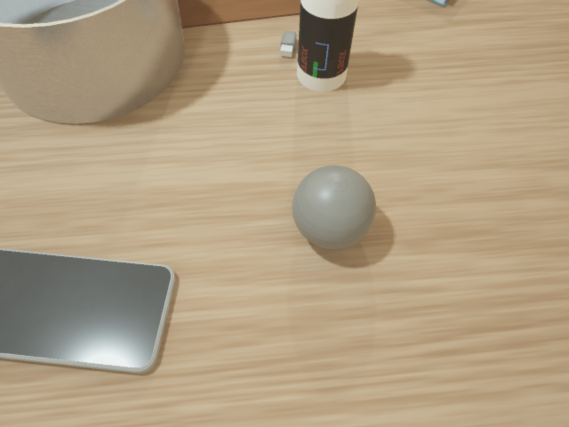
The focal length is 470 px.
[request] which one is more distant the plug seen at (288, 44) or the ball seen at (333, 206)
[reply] plug
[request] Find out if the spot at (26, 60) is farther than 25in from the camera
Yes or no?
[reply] No
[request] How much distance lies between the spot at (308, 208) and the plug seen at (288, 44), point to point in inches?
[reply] 7.9
